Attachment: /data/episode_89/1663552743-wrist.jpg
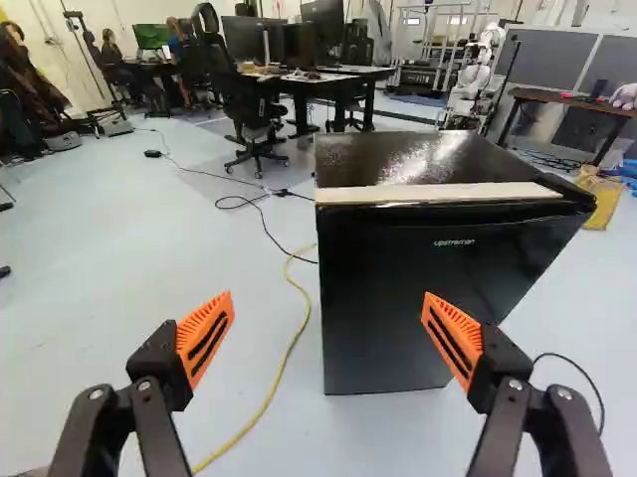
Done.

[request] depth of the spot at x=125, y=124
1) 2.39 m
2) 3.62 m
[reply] 2
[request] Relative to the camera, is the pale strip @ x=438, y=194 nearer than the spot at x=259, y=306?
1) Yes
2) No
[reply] 1
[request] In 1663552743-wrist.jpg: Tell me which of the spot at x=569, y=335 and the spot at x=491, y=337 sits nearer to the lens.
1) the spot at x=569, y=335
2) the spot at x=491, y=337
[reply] 2
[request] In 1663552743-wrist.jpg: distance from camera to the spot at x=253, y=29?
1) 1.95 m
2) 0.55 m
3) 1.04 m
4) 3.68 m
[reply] 1
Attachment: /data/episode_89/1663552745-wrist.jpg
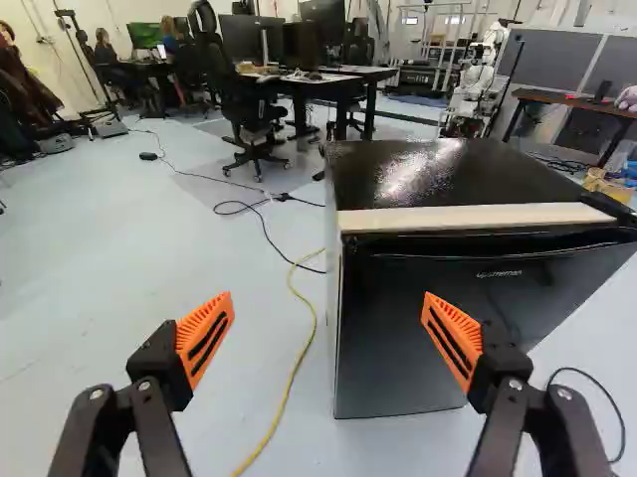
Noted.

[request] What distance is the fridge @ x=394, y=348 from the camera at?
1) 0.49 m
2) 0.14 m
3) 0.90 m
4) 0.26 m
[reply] 1
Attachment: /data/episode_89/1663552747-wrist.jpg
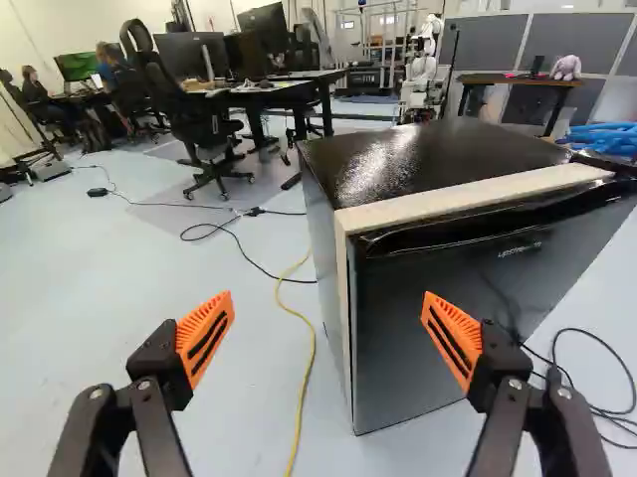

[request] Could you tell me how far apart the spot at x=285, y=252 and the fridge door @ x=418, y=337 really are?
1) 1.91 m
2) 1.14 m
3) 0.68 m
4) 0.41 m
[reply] 2
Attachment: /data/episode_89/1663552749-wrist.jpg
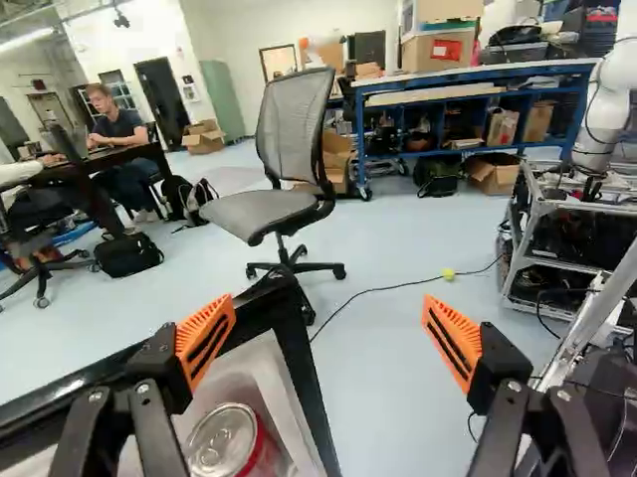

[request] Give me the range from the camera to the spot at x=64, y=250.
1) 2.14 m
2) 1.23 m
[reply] 1
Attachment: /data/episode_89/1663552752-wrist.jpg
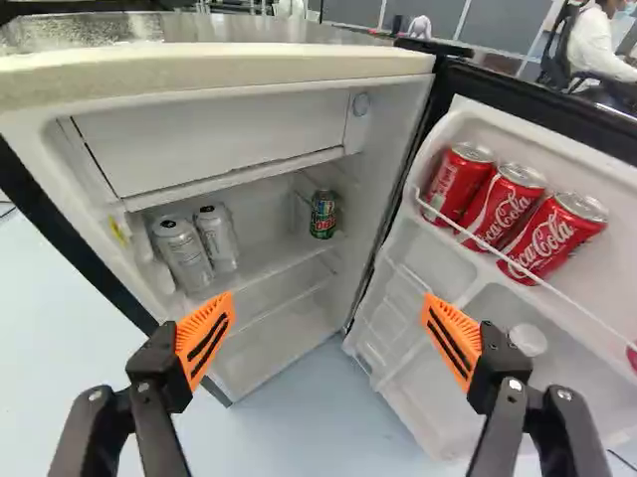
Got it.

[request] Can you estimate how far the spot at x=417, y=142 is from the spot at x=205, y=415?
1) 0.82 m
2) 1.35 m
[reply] 1
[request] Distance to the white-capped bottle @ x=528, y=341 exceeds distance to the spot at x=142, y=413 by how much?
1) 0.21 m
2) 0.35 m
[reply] 1
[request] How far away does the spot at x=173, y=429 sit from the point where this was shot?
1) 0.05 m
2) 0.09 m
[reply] 2
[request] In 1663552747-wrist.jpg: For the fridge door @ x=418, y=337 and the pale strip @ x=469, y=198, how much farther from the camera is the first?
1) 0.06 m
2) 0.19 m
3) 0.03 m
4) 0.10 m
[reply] 4
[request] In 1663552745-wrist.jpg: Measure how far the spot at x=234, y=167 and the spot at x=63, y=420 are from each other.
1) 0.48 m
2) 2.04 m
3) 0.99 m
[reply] 2
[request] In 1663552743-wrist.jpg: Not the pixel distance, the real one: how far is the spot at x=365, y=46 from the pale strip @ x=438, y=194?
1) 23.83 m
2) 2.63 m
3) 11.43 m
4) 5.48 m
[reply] 2
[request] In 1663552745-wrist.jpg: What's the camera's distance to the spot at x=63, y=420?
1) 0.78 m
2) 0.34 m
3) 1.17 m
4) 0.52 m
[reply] 1
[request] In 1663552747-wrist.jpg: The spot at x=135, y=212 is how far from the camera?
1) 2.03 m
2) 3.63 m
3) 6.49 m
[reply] 1
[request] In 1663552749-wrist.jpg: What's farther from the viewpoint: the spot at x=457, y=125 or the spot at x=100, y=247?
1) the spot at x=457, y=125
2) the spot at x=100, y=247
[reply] 1
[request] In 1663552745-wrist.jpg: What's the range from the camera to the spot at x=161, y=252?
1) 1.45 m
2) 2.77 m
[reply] 1
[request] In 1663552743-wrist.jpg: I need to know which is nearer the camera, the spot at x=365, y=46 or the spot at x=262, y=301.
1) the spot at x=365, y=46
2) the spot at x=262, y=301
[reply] 2
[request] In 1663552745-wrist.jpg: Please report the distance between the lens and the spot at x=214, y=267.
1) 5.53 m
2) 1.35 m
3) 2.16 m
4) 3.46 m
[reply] 2
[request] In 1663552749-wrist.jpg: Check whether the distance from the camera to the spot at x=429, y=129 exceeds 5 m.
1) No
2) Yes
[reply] 1
